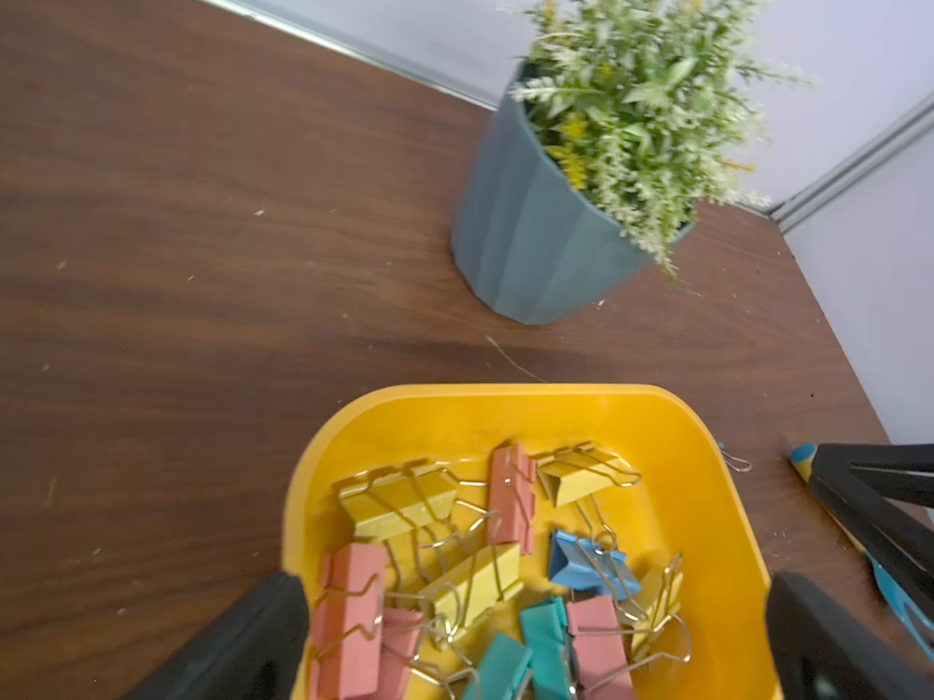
Which direction, right or left, gets the grey-blue plant pot located at (540, 251) over to the yellow clip located at (393, 500)?
left

Look at the teal clip located at (545, 618): is the yellow clip located at (393, 500) to its left or its right in the photo?
left

On the screen, to get to the teal clip located at (545, 618), which vertical direction does the yellow clip located at (393, 500) need to take?
down

Assuming the grey-blue plant pot located at (540, 251) stays put, should the yellow clip located at (393, 500) be carried down or up in the picture to reach it?
up

